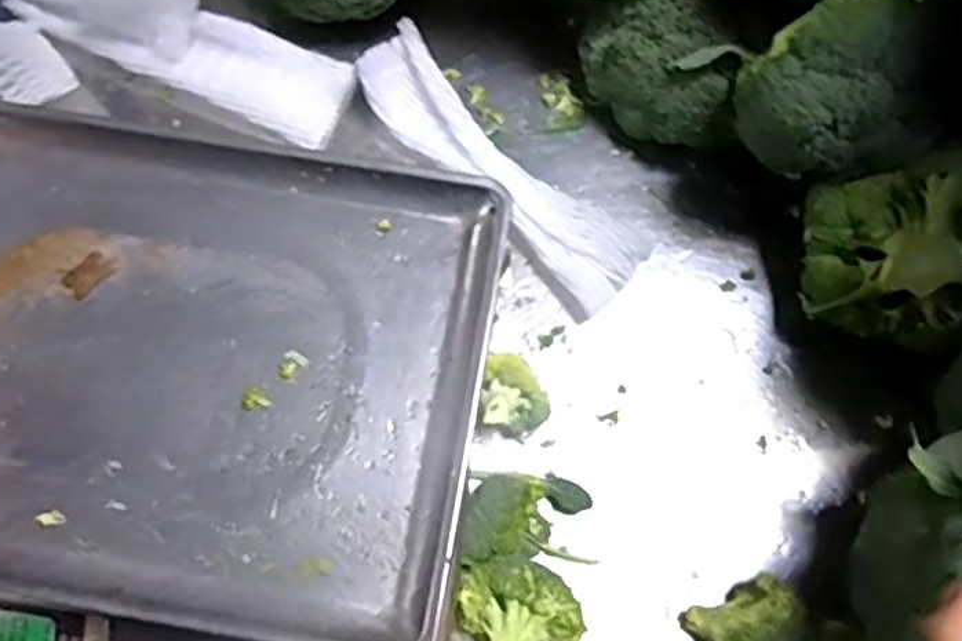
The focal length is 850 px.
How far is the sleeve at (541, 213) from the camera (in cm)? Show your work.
Opposite edges: (373, 47), (620, 290)
Physical span ≈ 23.2 cm
Span in the image = √((620 − 373)² + (290 − 47)²) = 346 px
Depth = focal length × physical span ÷ span in the image = 850 × 23.2 ÷ 346 = 57.0 cm
